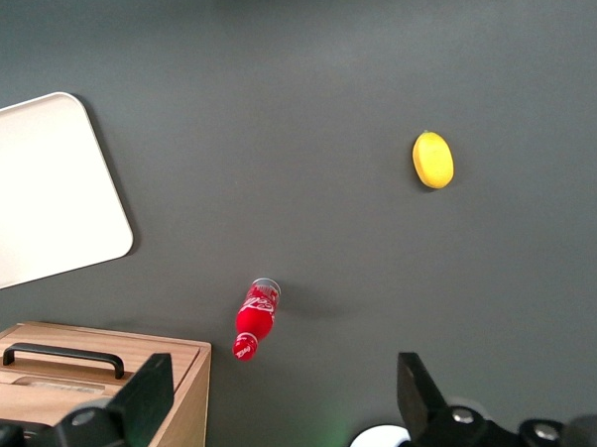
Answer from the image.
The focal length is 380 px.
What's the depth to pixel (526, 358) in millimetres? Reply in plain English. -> Its depth is about 652 mm.
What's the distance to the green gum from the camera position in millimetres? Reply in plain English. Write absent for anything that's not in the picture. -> absent
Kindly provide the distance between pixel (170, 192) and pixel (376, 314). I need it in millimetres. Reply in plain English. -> They're about 393 mm apart.
